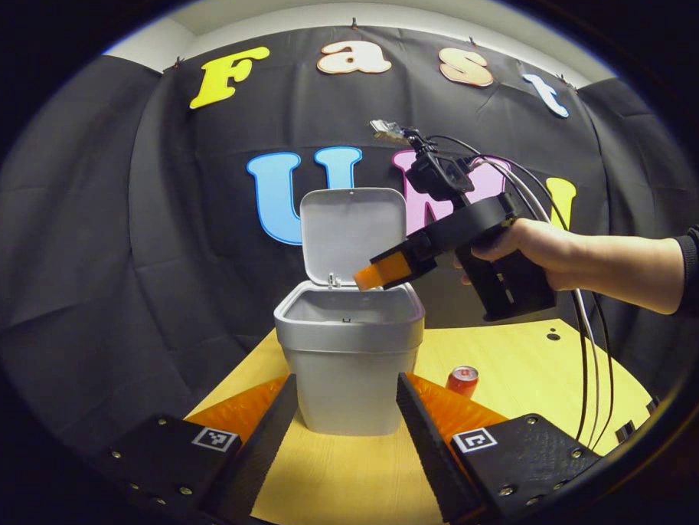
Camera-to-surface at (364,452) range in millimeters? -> 312 mm
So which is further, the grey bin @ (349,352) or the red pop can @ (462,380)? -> the red pop can
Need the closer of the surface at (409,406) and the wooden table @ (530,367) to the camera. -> the surface at (409,406)
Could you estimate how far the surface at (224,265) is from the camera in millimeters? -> 760 mm
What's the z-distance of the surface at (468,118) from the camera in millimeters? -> 560 mm
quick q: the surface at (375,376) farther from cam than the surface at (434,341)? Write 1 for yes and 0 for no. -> 0
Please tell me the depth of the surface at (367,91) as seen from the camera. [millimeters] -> 575 mm
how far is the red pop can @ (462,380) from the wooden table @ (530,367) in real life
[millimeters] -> 325 mm
